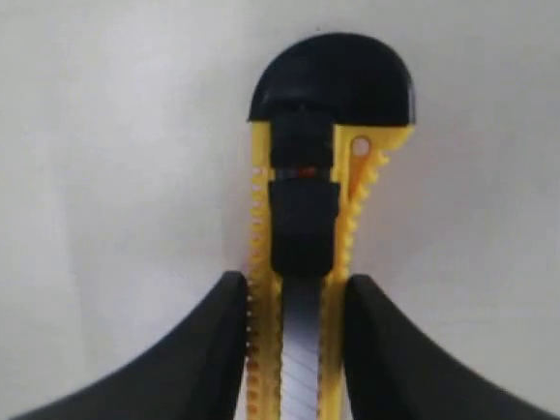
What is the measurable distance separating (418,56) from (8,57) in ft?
0.327

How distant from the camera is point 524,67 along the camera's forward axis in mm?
114

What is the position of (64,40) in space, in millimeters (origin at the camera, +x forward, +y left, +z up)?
(115, 52, 41)

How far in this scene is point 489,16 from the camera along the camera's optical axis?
0.111 metres

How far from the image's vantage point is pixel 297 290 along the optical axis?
0.361 feet

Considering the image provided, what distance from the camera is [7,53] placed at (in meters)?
0.116

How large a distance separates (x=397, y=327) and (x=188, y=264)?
0.064 metres

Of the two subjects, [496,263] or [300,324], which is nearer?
[300,324]

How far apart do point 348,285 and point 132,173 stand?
6.2 cm

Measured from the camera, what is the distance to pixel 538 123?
119 millimetres

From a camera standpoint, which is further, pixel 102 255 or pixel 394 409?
pixel 102 255

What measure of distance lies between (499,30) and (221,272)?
94 millimetres

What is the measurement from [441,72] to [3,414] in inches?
6.26

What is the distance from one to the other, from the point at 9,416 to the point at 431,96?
15.4 cm

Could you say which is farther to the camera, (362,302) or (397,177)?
(397,177)

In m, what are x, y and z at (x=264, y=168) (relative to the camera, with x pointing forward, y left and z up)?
(0.109, 0.004, 0.009)

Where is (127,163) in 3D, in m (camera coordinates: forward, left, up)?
(0.124, 0.040, 0.012)

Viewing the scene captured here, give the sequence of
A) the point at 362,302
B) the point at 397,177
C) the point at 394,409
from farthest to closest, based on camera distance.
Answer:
the point at 397,177
the point at 362,302
the point at 394,409

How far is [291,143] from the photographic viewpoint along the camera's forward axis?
10.3 centimetres

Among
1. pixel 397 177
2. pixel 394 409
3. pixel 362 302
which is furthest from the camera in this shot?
pixel 397 177

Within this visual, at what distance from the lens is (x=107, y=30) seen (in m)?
0.114

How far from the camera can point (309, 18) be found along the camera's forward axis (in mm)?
112

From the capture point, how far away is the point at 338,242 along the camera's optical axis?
109mm
